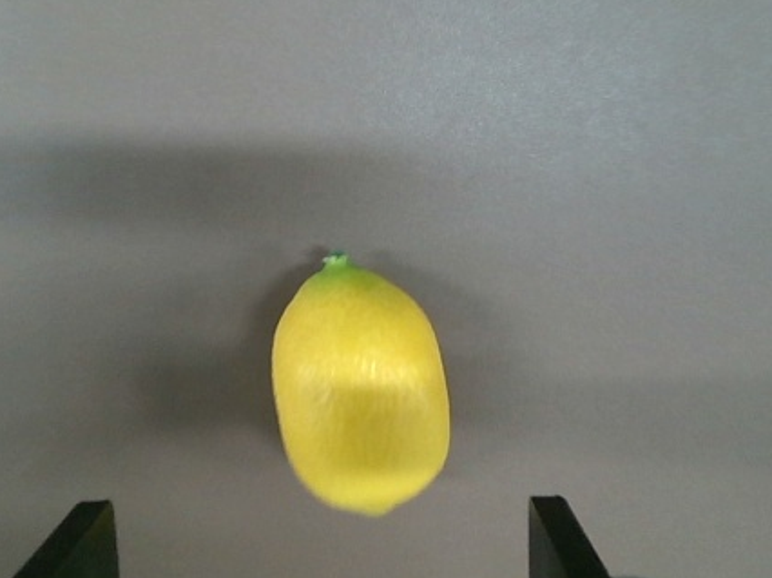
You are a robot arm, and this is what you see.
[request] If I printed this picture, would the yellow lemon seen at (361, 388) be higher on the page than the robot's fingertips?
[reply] Yes.
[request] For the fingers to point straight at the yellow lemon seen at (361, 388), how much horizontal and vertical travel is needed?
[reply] Adjust 0.8 centimetres to the right and 0.9 centimetres up.
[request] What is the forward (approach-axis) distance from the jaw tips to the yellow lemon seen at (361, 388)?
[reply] 6.2 centimetres more.
